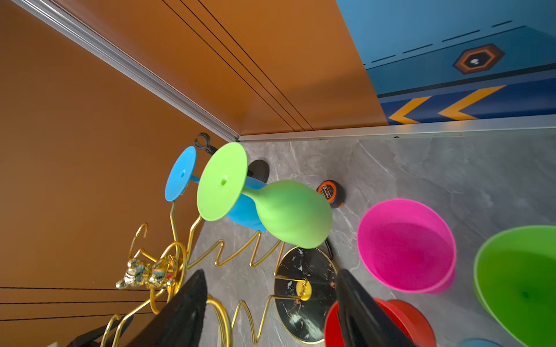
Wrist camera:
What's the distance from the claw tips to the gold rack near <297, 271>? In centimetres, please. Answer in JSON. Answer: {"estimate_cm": 35.0}
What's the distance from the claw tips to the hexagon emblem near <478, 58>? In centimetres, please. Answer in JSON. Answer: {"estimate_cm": 37.6}
